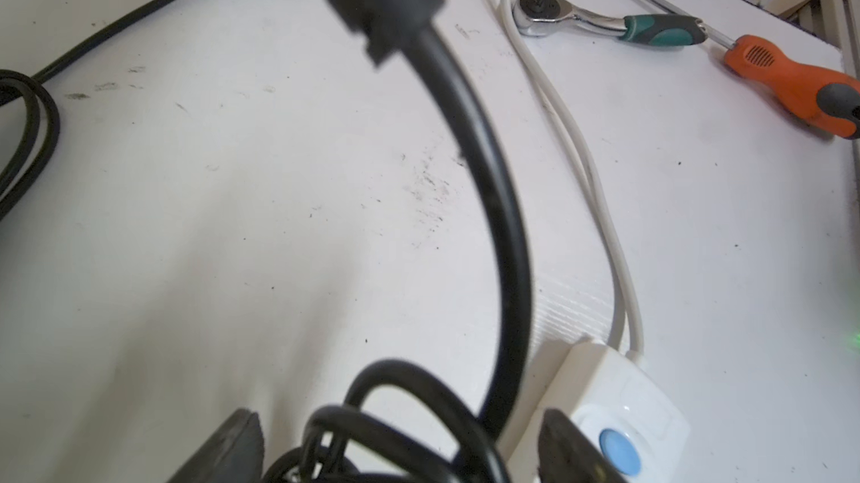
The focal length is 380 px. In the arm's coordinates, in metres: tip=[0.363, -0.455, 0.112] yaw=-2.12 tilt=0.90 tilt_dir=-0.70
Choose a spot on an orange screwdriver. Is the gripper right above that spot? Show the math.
Orange screwdriver: at (825, 98)
Where the gripper would land: (399, 428)
Gap right in the picture ≈ 0.318 m
Gap up in the picture ≈ 0.184 m
Picture right, in the arm's axes = (cos(yaw), sin(yaw)) = (cos(-2.12), sin(-2.12)) = (-0.522, -0.853)
Picture up, in the arm's axes = (-sin(yaw), cos(yaw)) = (0.853, -0.522)
Move = gap right × picture right + gap up × picture up = 0.318 × (-0.522, -0.853) + 0.184 × (0.853, -0.522) = (-0.009, -0.367) m
Target = tip + move = (0.363, -0.455) + (-0.009, -0.367) = (0.354, -0.822) m
Distance to move = √((-0.009)² + (-0.367)²) = 0.367 m
Lined up (within 0.02 m)? 0.367 ≥ 0.02, so no
